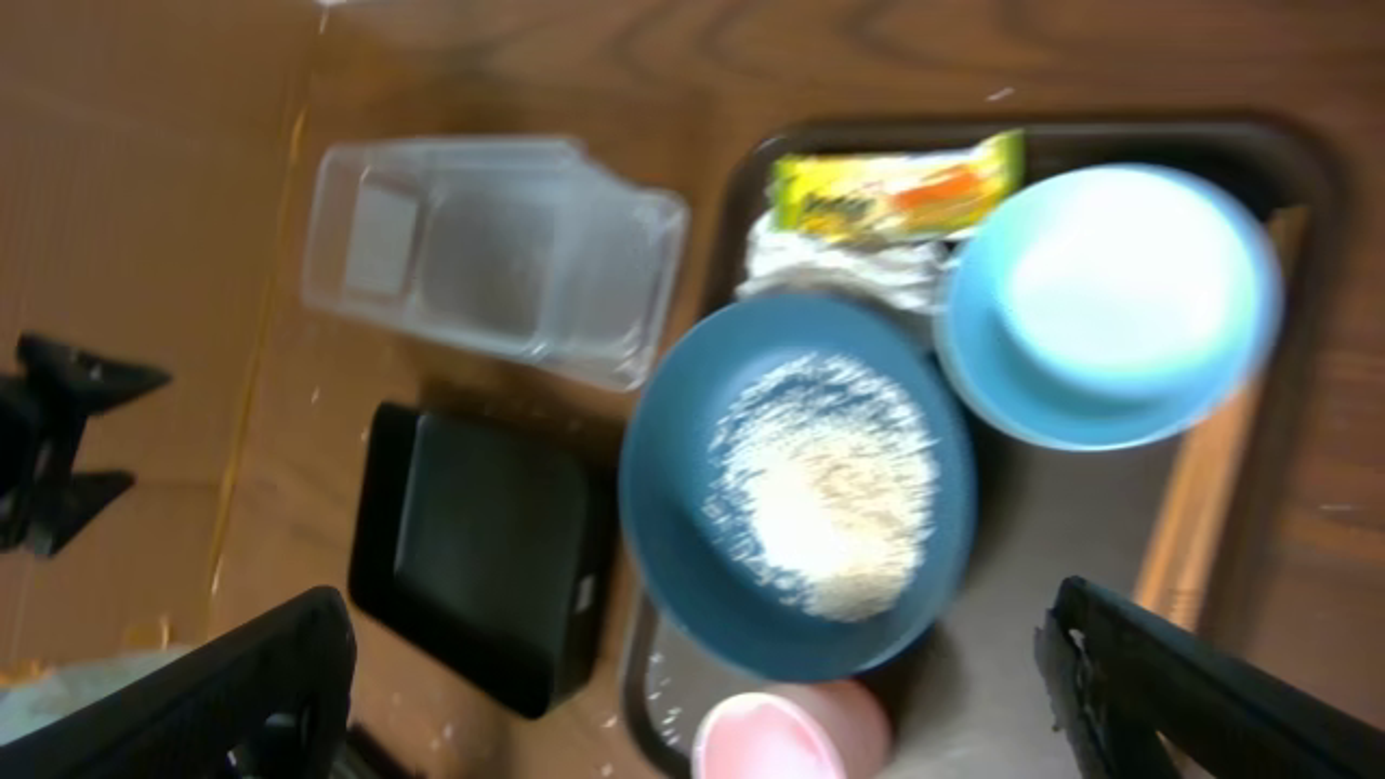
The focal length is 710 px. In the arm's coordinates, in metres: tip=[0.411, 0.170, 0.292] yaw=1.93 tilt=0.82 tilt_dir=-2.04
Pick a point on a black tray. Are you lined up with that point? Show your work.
Black tray: pixel (1070, 505)
Where the gripper would land if lowered straight down: (1057, 531)
Offset right in the picture ≈ 0.006 m
Offset up in the picture ≈ 0.013 m
Picture right, in the arm's axes = (cos(yaw), sin(yaw)) = (cos(1.93), sin(1.93)) = (-0.352, 0.936)
Picture up, in the arm's axes = (-sin(yaw), cos(yaw)) = (-0.936, -0.352)
Move = offset right × picture right + offset up × picture up = 0.006 × (-0.352, 0.936) + 0.013 × (-0.936, -0.352) = (-0.014, 0.001) m
Target = tip + move = (0.411, 0.170) + (-0.014, 0.001) = (0.397, 0.171) m
Distance to move = √((-0.014)² + 0.001²) = 0.014 m
Lined up (within 0.02 m)? 0.014 < 0.02, so yes
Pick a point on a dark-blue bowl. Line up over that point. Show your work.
Dark-blue bowl: pixel (795, 648)
Where the gripper would land if lowered straight down: (1057, 531)
Offset right in the picture ≈ -0.128 m
Offset up in the picture ≈ -0.066 m
Picture right, in the arm's axes = (cos(yaw), sin(yaw)) = (cos(1.93), sin(1.93)) = (-0.352, 0.936)
Picture up, in the arm's axes = (-sin(yaw), cos(yaw)) = (-0.936, -0.352)
Move = offset right × picture right + offset up × picture up = -0.128 × (-0.352, 0.936) + (-0.066) × (-0.936, -0.352) = (0.107, -0.097) m
Target = tip + move = (0.411, 0.170) + (0.107, -0.097) = (0.518, 0.073) m
Distance to move = √(0.107² + (-0.097)²) = 0.144 m
Lined up before moving (within 0.02 m)? 0.144 ≥ 0.02, so no
